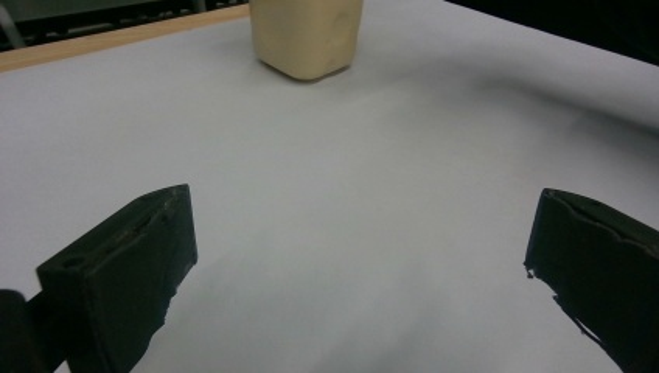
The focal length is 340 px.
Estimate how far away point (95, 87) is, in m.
0.283
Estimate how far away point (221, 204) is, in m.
0.203
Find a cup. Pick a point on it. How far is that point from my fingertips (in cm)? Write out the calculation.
Where the fingertips would meet: pixel (358, 209), depth ≈ 11.4 cm
Cup: pixel (305, 34), depth ≈ 28.2 cm
Forward = object depth − fingertip depth = 28.2 − 11.4 = 16.8 cm
Right of the fingertips ≈ -3.0 cm
Down from the fingertips ≈ -13.5 cm
Distance = √(forward² + right² + down²) = √(16.8² + (-3.0)² + (-13.5)²) = 21.8 cm
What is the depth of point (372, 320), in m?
0.160
